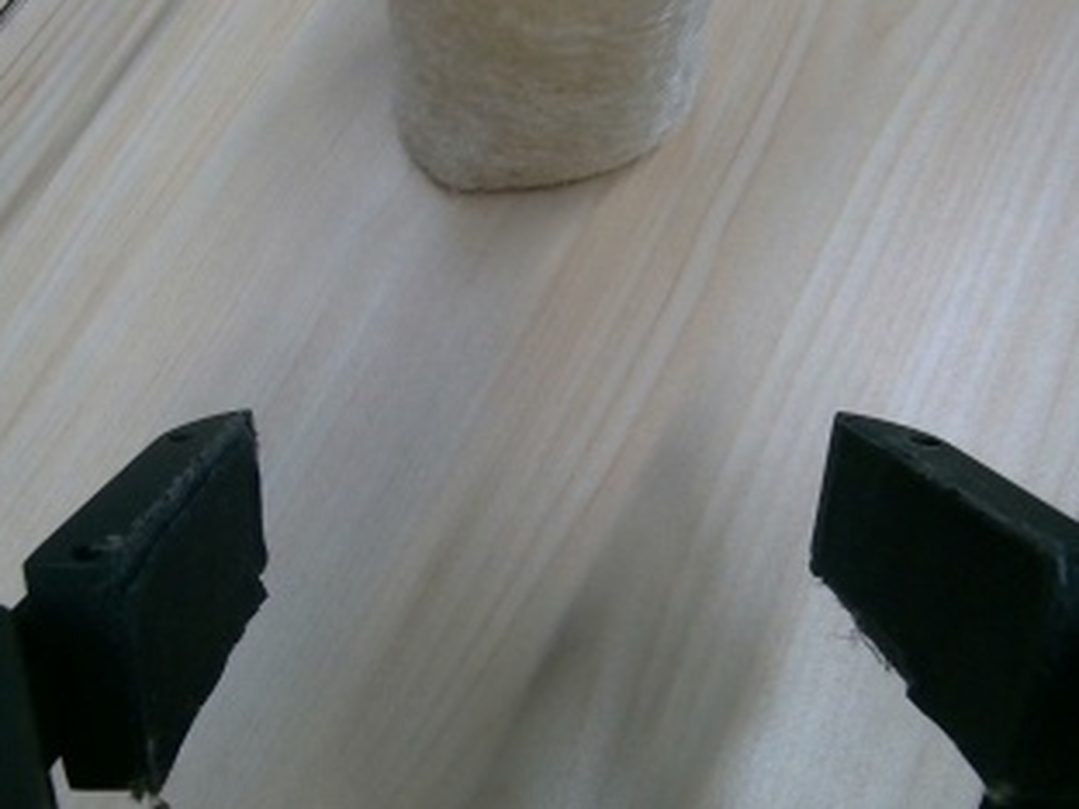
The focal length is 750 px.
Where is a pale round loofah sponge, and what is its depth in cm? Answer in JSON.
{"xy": [548, 77], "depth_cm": 12.8}
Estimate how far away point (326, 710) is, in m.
0.14
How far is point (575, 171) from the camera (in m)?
0.15
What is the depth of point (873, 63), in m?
0.16
